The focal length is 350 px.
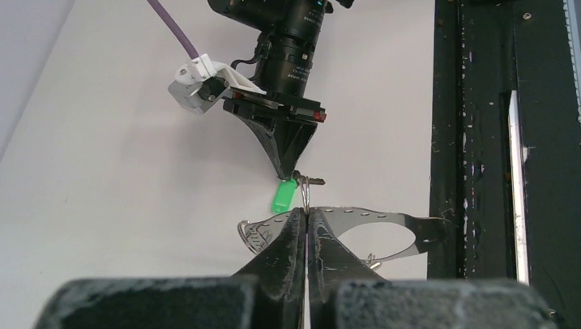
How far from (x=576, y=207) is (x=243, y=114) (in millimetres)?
347

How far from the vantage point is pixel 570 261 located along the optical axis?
12.37 inches

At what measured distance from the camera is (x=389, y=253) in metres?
0.373

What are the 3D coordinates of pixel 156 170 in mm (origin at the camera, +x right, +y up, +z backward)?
(-192, -9, -513)

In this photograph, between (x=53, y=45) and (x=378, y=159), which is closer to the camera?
(x=378, y=159)

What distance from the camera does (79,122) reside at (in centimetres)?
59.9

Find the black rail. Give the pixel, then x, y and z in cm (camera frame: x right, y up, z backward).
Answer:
[468,140], at (20.6, 2.8, -39.0)

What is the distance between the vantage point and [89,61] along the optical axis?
65.5 centimetres

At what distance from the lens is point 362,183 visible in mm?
413

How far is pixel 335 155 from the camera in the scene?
439mm

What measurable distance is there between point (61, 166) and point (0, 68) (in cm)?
22.4

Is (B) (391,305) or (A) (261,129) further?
(A) (261,129)

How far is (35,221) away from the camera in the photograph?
0.544 metres

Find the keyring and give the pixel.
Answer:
(284, 196)

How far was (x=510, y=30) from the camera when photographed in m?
0.424

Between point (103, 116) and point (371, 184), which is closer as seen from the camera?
point (371, 184)

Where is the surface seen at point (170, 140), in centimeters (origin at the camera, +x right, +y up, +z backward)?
(-17.7, 3.5, -52.6)

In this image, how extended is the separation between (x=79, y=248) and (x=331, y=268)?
0.527 meters

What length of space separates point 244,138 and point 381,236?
0.747 feet
